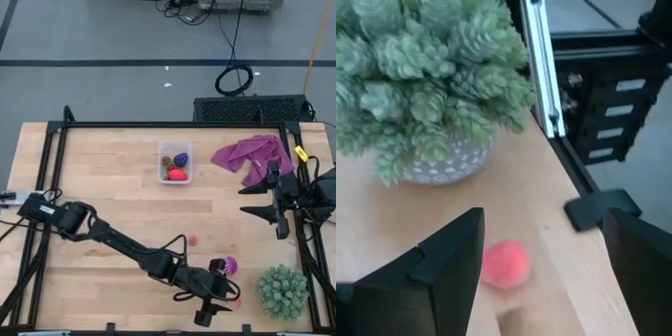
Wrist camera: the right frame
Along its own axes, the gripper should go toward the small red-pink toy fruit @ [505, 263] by 1 inch to the left and 2 inches down.
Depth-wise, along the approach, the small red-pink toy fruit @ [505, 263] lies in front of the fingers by 2 inches.
